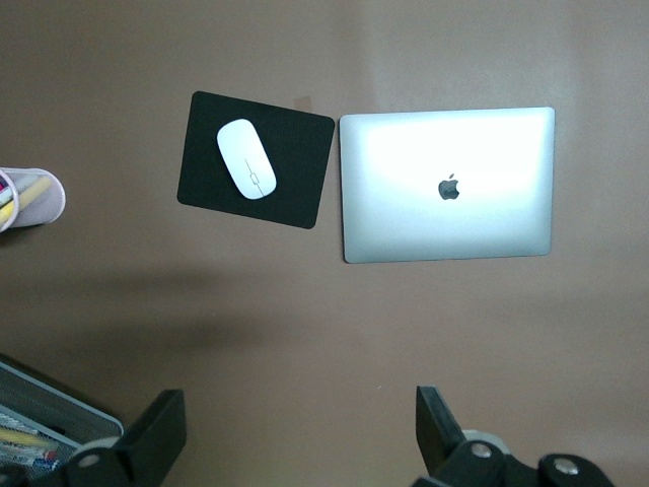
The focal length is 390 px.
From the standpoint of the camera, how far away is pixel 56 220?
579 millimetres

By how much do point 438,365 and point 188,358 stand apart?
0.387 m

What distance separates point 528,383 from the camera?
60.7 centimetres

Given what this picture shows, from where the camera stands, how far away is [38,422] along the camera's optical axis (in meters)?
0.580

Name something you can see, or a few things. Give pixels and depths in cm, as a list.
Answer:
- laptop (446,185): 56.2 cm

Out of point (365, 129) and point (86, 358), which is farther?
point (86, 358)

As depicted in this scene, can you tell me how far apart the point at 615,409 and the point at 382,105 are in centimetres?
59.1

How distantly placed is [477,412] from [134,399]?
0.541 metres

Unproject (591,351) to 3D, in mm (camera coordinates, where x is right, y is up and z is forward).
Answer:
(406, -160, 599)

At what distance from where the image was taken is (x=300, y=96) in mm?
552

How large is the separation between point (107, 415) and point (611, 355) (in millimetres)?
772

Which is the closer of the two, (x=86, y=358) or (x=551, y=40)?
(x=551, y=40)

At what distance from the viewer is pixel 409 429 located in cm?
61.9

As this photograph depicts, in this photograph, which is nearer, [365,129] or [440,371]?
[365,129]

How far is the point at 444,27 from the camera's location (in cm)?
53.8

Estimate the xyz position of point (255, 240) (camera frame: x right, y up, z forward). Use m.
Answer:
(-0.107, 0.010, 0.581)

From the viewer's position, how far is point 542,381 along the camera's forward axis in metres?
0.606

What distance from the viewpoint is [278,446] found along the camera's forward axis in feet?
2.050
